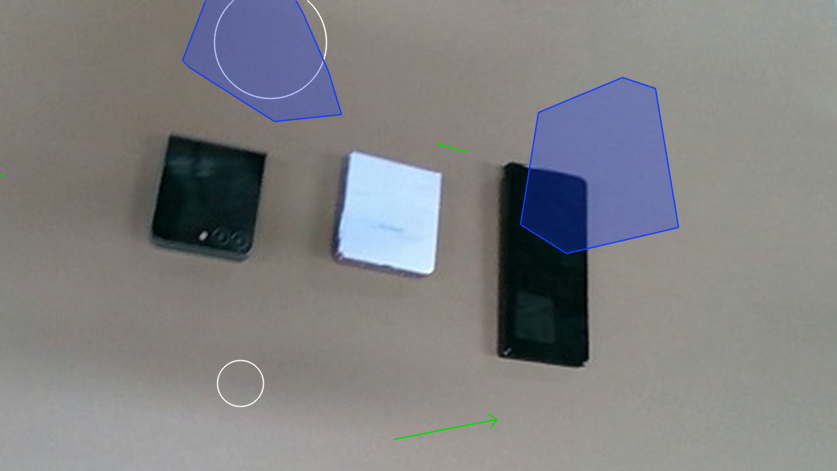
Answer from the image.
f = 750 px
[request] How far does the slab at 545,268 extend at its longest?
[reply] 16.0 cm
